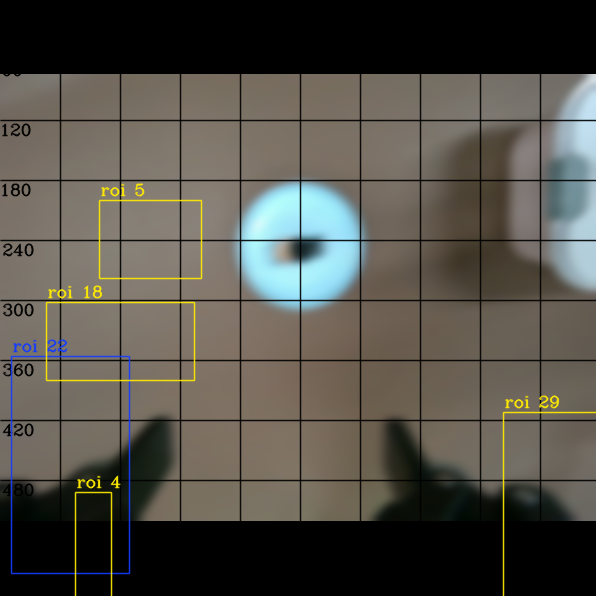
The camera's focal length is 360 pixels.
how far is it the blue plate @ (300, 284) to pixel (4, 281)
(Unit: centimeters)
46.1
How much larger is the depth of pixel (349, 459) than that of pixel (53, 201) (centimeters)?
10.3
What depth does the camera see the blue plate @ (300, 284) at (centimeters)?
56.0
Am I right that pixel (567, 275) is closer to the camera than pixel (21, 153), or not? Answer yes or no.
yes
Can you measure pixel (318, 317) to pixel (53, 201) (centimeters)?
43.4
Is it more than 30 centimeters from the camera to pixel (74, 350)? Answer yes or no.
yes
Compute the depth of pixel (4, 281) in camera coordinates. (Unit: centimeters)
55.7
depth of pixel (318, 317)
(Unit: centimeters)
57.6
